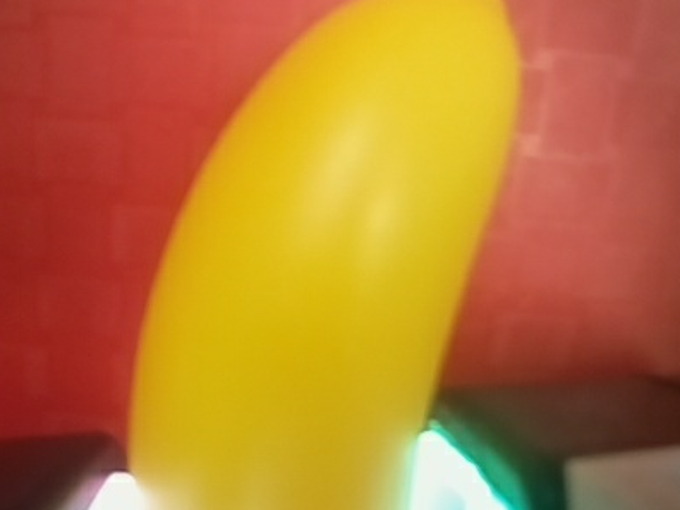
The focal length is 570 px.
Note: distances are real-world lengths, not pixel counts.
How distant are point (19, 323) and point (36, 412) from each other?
0.48 inches

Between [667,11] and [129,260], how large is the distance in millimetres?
71

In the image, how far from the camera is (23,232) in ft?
0.21

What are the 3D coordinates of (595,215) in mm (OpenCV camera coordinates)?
(31, -5, 72)

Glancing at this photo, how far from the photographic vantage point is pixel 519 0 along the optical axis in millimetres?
66

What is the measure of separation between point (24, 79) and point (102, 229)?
1.9 centimetres

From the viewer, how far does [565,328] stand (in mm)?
74

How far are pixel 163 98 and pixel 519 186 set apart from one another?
4.3 centimetres

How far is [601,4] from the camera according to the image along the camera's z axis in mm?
67

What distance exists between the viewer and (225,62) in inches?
2.51

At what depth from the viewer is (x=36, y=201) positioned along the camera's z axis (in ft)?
0.21

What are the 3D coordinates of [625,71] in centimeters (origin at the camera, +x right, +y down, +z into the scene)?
(3.4, -2.2, 6.9)

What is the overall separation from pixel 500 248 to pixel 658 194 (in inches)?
0.82

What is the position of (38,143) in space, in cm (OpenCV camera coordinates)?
(-3.5, -1.3, 6.3)

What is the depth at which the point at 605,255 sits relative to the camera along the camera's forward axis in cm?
7.3

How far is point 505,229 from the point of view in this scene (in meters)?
0.07

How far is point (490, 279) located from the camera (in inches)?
2.84
